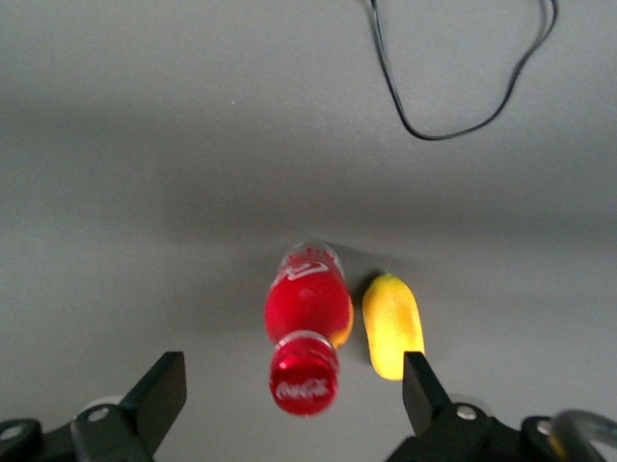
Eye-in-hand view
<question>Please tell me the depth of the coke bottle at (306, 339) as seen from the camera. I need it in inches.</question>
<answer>6.0 inches</answer>
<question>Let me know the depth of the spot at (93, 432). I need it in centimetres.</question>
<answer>8.9 centimetres</answer>
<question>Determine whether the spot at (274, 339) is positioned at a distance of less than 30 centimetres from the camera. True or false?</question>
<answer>true</answer>
